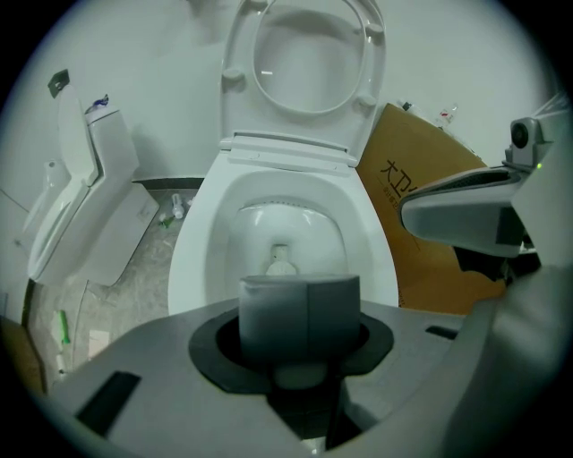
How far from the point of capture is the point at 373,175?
1.784 ft

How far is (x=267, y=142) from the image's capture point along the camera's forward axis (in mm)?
296

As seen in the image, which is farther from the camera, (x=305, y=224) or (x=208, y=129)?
(x=208, y=129)

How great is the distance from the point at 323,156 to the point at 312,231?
0.213m

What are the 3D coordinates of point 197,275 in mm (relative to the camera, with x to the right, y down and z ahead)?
(-108, 58, 140)

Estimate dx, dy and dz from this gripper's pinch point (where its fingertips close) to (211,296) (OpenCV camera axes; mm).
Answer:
(-100, 31, 31)

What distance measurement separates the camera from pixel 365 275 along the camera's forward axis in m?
0.193

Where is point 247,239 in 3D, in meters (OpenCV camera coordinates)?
(-0.105, 0.031, 0.347)

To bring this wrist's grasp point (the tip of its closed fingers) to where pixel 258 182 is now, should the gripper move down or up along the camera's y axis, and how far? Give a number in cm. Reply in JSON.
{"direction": "up", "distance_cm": 16.1}

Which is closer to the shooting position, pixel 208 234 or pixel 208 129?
pixel 208 234

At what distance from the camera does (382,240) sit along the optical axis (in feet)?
0.712

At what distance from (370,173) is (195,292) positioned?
0.747m

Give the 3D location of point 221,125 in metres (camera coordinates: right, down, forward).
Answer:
(-0.156, -0.242, 0.257)

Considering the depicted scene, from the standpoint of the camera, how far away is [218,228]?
0.674ft

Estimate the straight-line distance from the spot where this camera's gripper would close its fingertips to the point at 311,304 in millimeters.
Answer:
50

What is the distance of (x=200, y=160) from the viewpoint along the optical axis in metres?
0.644

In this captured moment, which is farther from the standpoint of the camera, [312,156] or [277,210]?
[277,210]

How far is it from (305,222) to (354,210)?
172 millimetres

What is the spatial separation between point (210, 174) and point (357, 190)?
33.0 cm

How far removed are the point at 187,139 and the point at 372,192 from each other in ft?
3.138

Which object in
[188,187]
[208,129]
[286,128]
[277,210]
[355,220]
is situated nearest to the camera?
[355,220]

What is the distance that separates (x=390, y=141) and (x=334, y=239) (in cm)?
50.4

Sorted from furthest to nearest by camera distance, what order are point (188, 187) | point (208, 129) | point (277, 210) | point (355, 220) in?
point (188, 187) > point (208, 129) > point (277, 210) > point (355, 220)

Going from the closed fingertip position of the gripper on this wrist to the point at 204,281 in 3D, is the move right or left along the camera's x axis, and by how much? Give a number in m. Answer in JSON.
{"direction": "left", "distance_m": 0.107}

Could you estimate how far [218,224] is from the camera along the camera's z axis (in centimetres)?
20.3

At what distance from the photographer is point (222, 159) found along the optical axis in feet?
0.929

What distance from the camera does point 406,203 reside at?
70 mm
